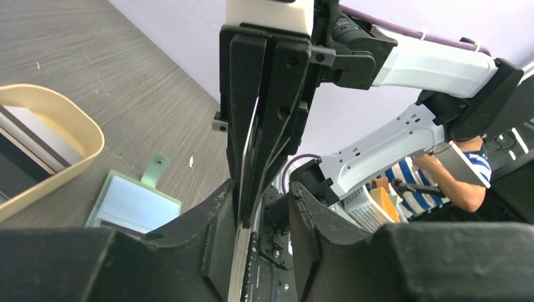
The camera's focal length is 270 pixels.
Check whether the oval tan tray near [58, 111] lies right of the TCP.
no

